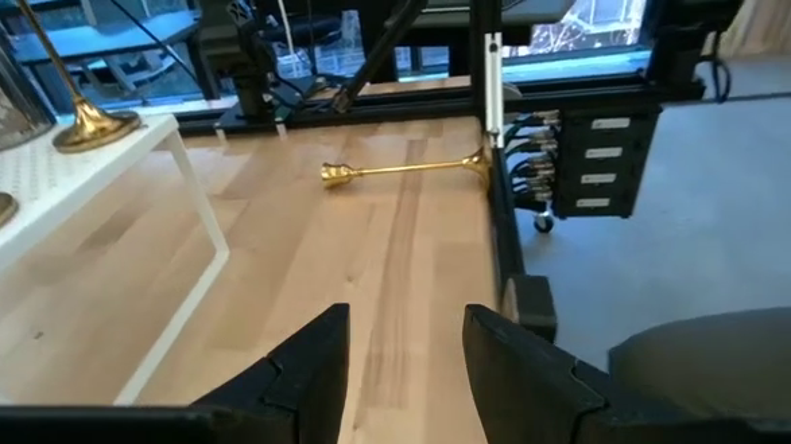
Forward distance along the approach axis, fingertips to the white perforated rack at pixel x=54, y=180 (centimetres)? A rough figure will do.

~19 centimeters

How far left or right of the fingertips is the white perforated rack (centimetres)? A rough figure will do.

left 22 centimeters

